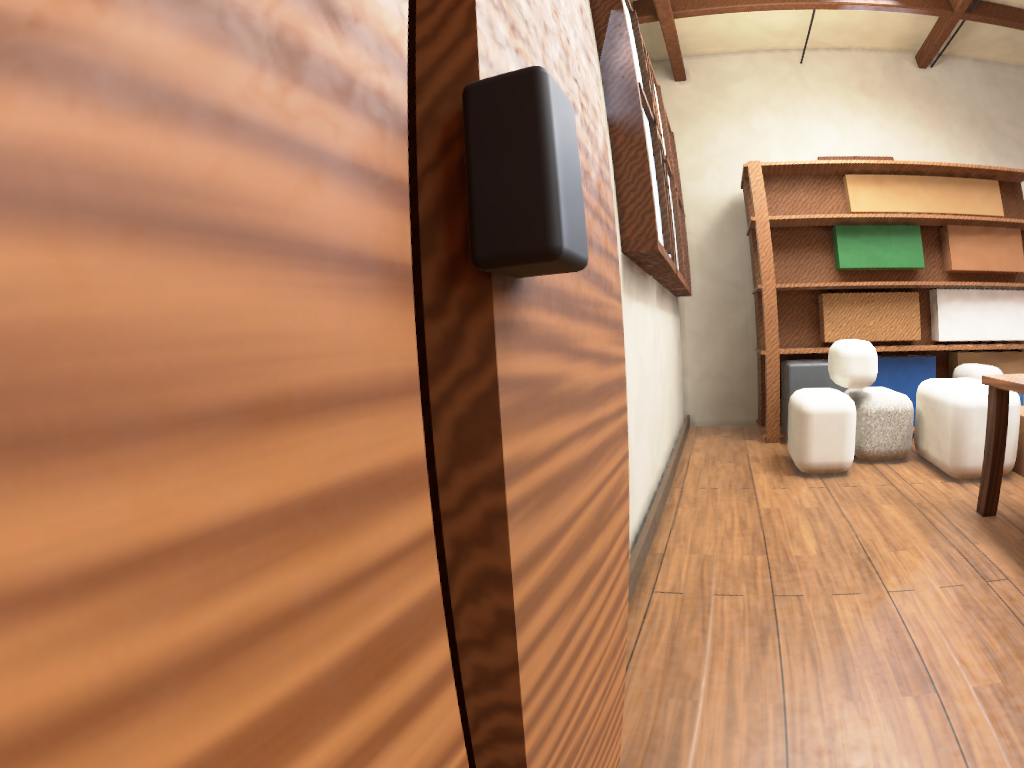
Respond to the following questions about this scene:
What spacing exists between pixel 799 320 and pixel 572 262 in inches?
178.65

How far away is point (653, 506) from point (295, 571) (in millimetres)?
2447

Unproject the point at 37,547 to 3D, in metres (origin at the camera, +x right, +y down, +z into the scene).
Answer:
(-0.129, 0.044, 0.085)

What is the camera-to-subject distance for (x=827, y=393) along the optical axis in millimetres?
2888

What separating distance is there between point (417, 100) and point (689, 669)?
1.545 meters

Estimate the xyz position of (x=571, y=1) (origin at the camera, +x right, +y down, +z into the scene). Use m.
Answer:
(0.098, -0.628, 0.640)

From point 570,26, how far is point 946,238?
4.769 m

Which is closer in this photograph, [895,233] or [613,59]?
[613,59]

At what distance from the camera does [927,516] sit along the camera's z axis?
190.0 cm

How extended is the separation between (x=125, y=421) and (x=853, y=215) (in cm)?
472.3

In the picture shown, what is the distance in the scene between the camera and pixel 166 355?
0.131 m

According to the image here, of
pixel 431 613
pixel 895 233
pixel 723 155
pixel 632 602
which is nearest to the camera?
pixel 431 613

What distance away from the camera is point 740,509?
2.518 meters

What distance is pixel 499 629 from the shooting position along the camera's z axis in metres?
0.382

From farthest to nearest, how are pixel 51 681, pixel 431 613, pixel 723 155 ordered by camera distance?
pixel 723 155
pixel 431 613
pixel 51 681

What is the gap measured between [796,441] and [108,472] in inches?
138.38

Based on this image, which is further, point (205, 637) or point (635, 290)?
point (635, 290)

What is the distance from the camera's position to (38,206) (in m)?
0.086

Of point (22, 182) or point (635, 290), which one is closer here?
point (22, 182)

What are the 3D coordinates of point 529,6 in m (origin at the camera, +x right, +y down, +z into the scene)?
(0.020, -0.432, 0.452)

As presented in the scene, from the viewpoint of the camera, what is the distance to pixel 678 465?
356.5 centimetres

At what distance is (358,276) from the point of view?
0.220 m

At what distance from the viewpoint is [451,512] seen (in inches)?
15.23
